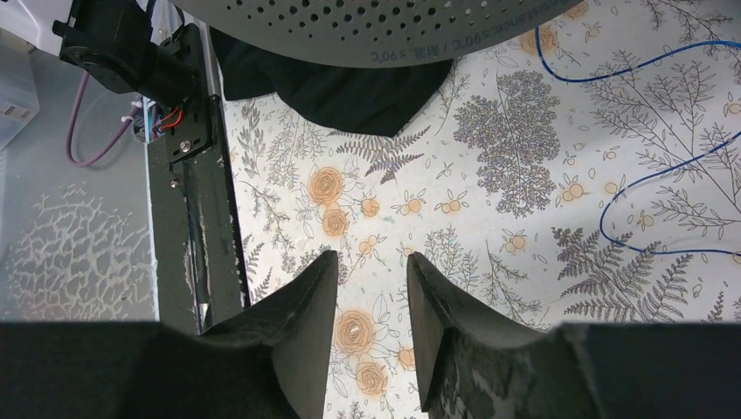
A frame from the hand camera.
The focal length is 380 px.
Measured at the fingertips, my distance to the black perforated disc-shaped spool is 0.08 metres.
